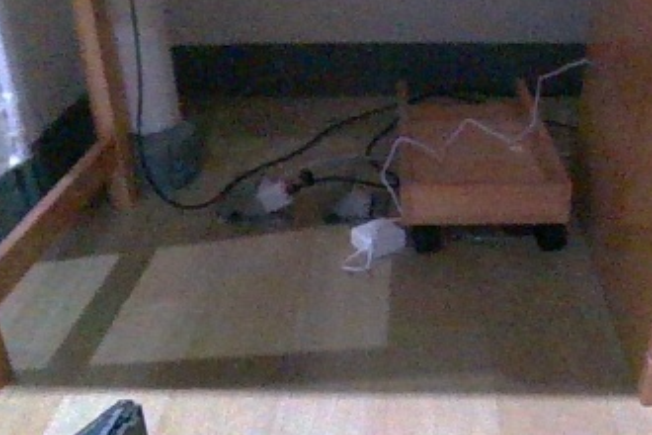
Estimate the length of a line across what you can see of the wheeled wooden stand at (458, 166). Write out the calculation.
True span ≈ 25.4 cm
Edge pixels: (398, 168), (562, 165)
Span in pixels = √((562 − 398)² + (168 − 165)²) = 164 px
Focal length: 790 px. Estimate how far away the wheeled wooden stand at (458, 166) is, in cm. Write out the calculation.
Depth = focal length × true span ÷ span in pixels = 790 × 25.4 ÷ 164 = 122.4 cm
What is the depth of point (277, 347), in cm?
98.7
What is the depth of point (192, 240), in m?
1.210
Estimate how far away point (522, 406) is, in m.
0.894
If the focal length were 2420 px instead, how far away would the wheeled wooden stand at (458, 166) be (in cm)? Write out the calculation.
Depth = focal length × true span ÷ span in pixels = 2420 × 25.4 ÷ 164 = 374.8 cm
